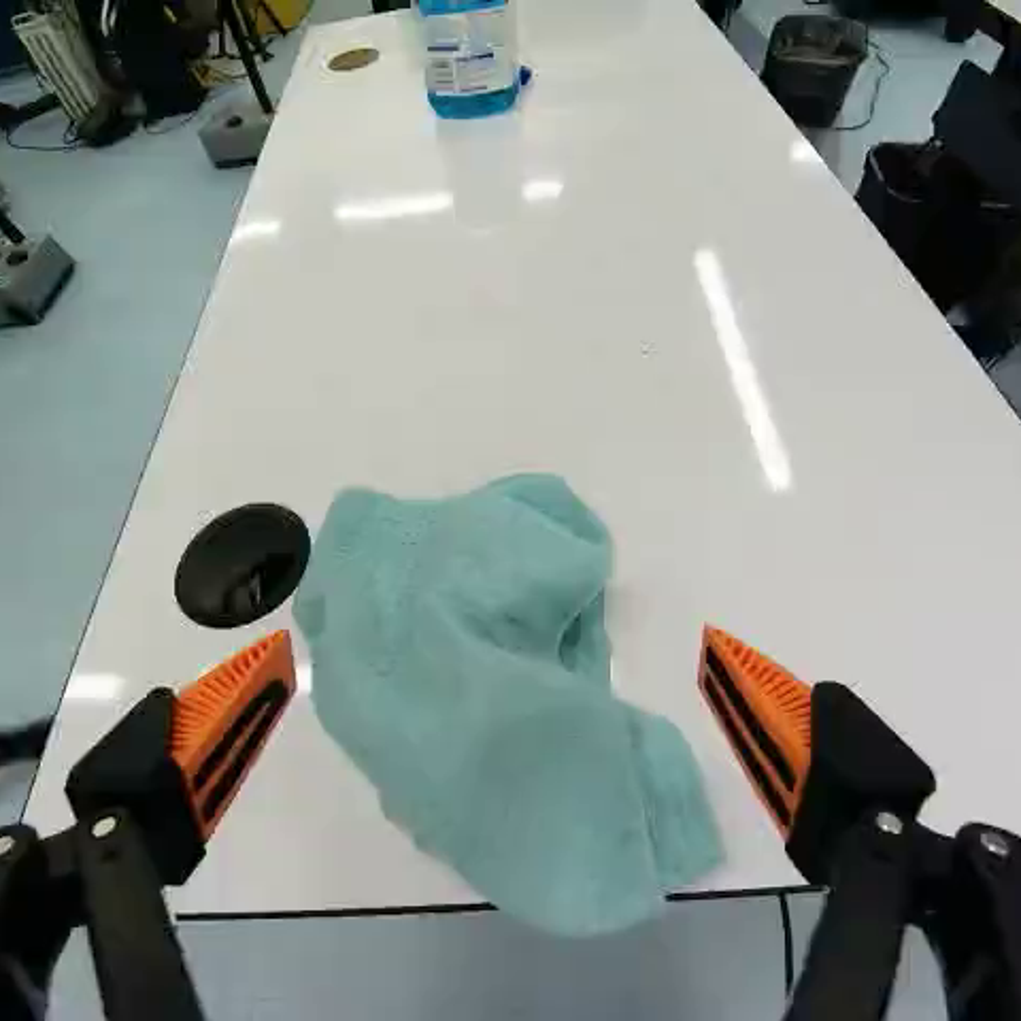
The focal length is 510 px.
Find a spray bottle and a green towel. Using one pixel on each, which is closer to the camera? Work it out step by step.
Spray bottle: pixel (473, 60), depth: about 54.9 cm
Green towel: pixel (473, 692), depth: about 21.8 cm
Depths: 21.8 < 54.9
Answer: green towel
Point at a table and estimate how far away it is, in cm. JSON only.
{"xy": [473, 343], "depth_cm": 40.3}
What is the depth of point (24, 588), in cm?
127.0
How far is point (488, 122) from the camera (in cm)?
58.9
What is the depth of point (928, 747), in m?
0.23
